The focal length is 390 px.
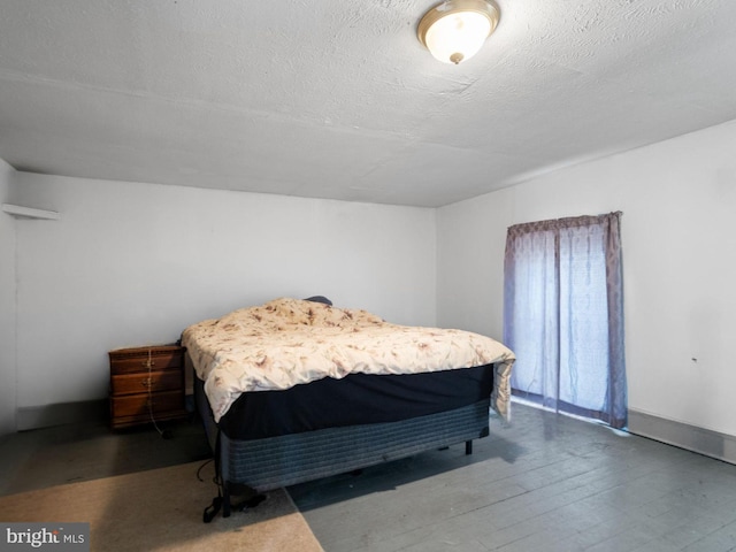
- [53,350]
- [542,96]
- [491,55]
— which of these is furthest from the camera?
[53,350]

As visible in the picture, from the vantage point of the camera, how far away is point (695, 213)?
2.70 m

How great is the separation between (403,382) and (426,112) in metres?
1.61

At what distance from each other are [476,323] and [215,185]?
10.8ft

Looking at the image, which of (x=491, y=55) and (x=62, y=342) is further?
(x=62, y=342)

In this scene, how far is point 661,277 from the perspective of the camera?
2.89m

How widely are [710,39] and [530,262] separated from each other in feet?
7.76

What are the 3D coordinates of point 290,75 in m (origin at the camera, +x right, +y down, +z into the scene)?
(-0.38, -0.97, 1.88)

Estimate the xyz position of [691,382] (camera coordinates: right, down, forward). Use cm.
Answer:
(227, 75, 272)

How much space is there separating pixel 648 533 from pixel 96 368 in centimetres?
424

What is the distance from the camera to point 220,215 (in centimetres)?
410

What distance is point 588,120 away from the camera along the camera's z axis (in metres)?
2.46

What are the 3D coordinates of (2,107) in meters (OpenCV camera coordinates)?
(-2.03, -0.94, 2.15)

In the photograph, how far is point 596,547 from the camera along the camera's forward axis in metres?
1.73

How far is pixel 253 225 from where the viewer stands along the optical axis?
4258mm

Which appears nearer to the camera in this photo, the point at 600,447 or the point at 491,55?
the point at 491,55

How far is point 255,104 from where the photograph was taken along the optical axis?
7.11ft

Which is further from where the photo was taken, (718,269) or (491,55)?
(718,269)

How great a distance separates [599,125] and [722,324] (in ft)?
5.08

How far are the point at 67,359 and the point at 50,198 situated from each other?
145 cm

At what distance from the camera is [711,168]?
2611 millimetres

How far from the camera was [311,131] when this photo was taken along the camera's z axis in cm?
258

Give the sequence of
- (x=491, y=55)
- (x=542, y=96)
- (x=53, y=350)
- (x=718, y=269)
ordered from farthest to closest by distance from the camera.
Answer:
(x=53, y=350) > (x=718, y=269) > (x=542, y=96) > (x=491, y=55)
